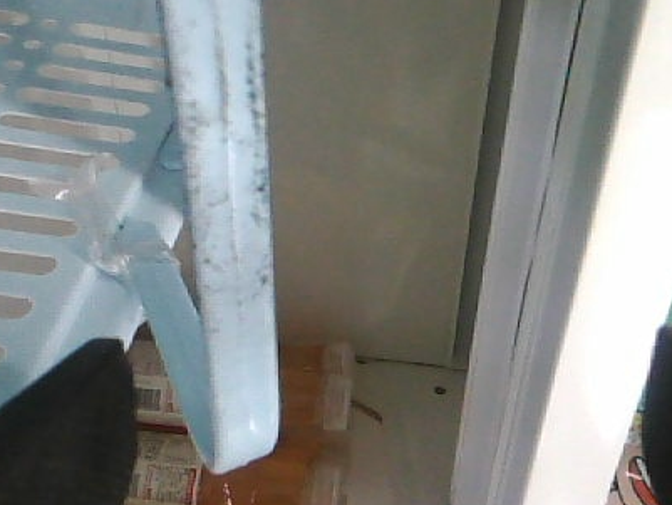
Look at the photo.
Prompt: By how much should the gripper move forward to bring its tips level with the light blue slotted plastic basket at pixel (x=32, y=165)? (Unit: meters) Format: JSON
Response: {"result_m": 0.170}

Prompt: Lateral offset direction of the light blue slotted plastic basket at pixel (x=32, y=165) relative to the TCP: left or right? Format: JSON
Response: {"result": "left"}

